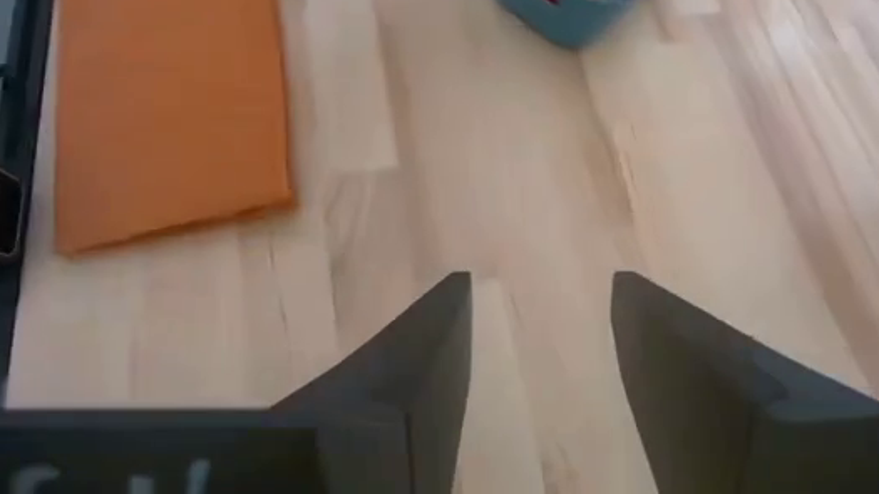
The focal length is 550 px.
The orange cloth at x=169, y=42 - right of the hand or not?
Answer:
No
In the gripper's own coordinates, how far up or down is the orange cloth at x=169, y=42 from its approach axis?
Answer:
Up 1.1 inches
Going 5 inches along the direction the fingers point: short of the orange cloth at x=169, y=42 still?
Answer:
Yes
